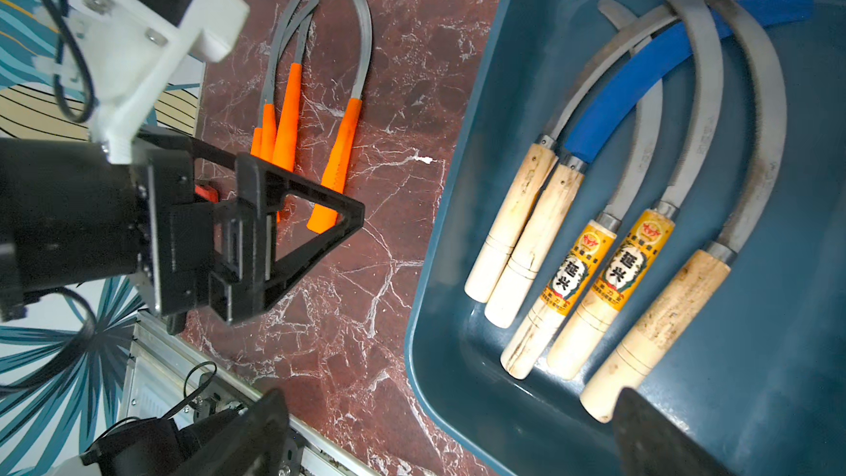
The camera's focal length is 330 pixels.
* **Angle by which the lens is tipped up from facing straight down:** 30 degrees
